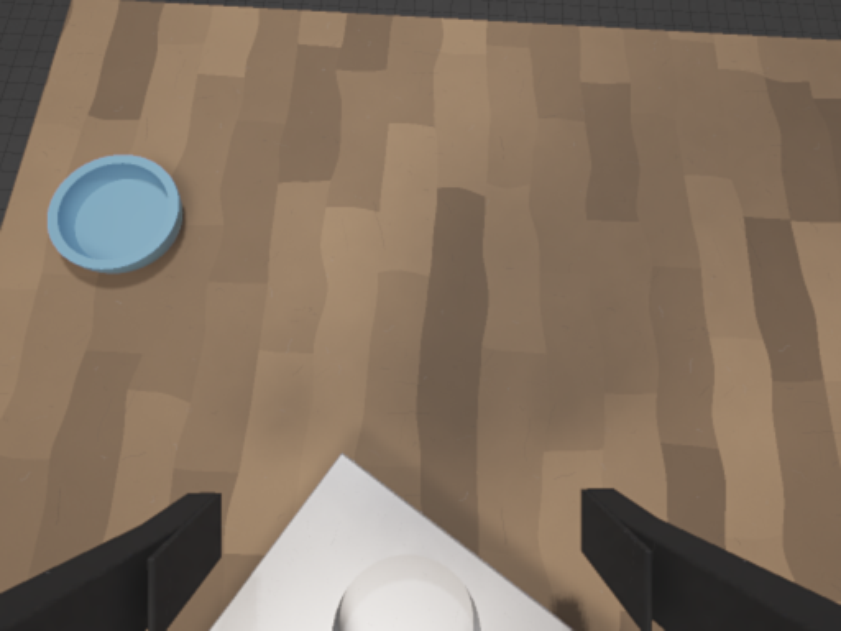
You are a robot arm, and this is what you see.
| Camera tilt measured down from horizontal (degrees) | 72° |
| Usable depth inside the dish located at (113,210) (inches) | 0.4 in |
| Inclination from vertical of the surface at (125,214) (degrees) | 90° |
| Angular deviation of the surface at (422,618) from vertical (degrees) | 90° |
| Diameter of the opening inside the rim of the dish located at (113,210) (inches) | 1.9 in |
